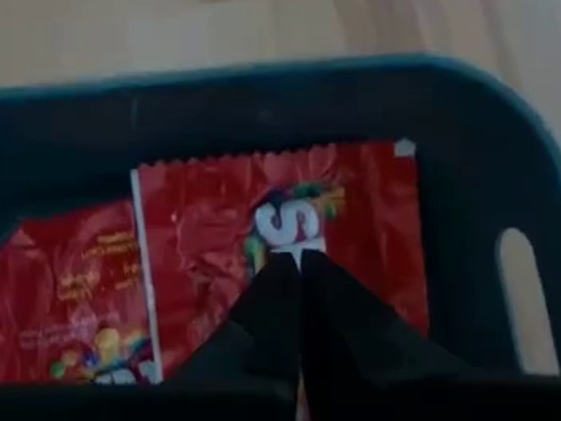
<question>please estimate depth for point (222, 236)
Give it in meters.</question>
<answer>Estimated at 0.124 m.</answer>
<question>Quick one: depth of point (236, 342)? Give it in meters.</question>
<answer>Roughly 0.068 m from the viewpoint.</answer>
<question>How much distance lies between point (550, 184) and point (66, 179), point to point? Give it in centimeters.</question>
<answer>Somewhere around 11.0 cm.</answer>
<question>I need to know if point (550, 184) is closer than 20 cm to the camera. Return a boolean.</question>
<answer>true</answer>
